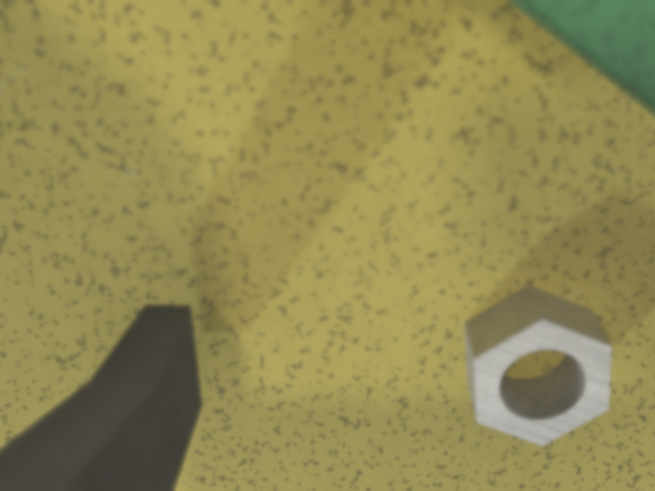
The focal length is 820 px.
Operator: Please report the distance between the lens and the nut at pixel (549,392). Use inches. No need to be exact. Number only.
Robot: 5
Operator: Compared with the spot at (448,191), is the spot at (523,446) closer to the camera? True or false?
Robot: False
Operator: For this image, determine the depth of the spot at (375,367). Use inches. No need to be exact. Number only.
Robot: 5
Operator: How far away from the viewer does the spot at (179,14) sit, in inches? No need to be exact. Number only.
Robot: 4
Operator: Estimate the camera's range to the spot at (485,188). Use inches. No need to be exact. Number only.
Robot: 4
Operator: What is the distance between the camera and the spot at (236,283), in inches? No need to be exact. Number only.
Robot: 5
Operator: How far off is the spot at (375,367) from the nut at pixel (549,392), in inches? No need to be exact. Number only.
Robot: 1
